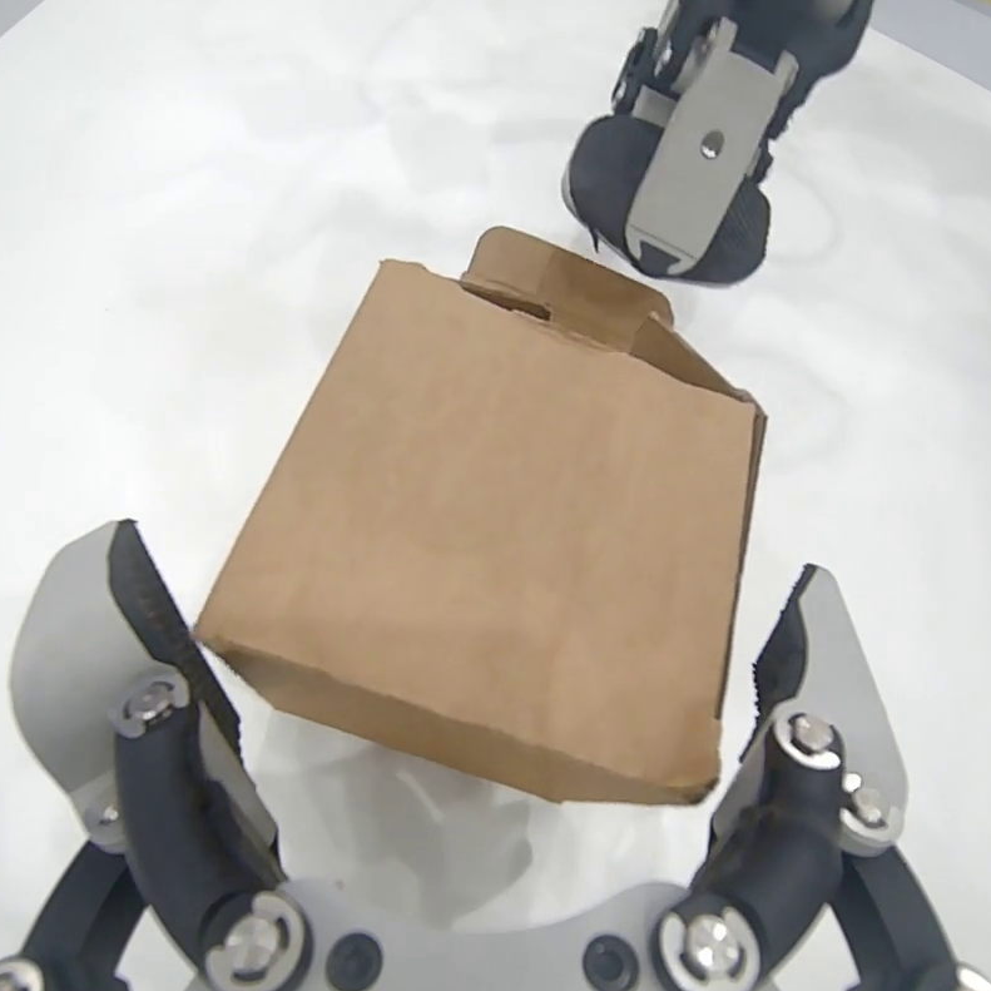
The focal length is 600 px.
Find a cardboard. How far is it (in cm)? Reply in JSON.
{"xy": [484, 560], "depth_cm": 9.2}
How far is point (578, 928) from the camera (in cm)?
6.1
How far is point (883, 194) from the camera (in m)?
0.306
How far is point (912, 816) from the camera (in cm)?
17.8
